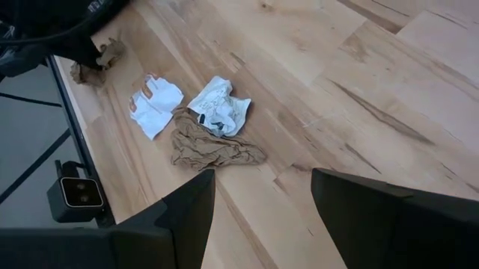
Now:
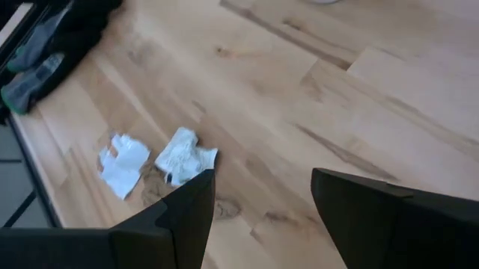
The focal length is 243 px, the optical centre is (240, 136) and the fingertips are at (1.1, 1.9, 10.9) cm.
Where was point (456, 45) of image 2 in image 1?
out of view
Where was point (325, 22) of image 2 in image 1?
out of view
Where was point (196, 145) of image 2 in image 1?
[230, 93]
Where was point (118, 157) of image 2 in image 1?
[152, 98]
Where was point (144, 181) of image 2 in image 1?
[175, 122]
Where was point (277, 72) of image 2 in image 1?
[321, 30]
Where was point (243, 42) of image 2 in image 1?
out of view
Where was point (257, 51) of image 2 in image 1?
[302, 9]
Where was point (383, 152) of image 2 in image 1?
[423, 116]
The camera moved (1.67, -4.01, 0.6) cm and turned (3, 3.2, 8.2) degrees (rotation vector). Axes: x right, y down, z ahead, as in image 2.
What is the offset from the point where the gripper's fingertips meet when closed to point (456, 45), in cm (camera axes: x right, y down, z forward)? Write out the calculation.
Same point in image 1: out of view, so can't triangulate
Depth by eye ≈ 20.3 cm
Right of the camera ≈ 18.3 cm
Down from the camera ≈ -7.7 cm
Offset = (right, down, depth) − fingertips = (18.3, -7.7, 20.3) − (1.1, 1.9, 10.9) = (17.2, -9.6, 9.4) cm
Between the fingers? no
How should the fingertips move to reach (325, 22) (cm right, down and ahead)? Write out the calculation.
Same point in image 1: out of view, so can't triangulate
Depth by eye ≈ 25.5 cm
Right of the camera ≈ 9.1 cm
Down from the camera ≈ -12.1 cm
Offset = (right, down, depth) − fingertips = (9.1, -12.1, 25.5) − (1.1, 1.9, 10.9) = (8.0, -14.0, 14.6) cm
Between the fingers? no
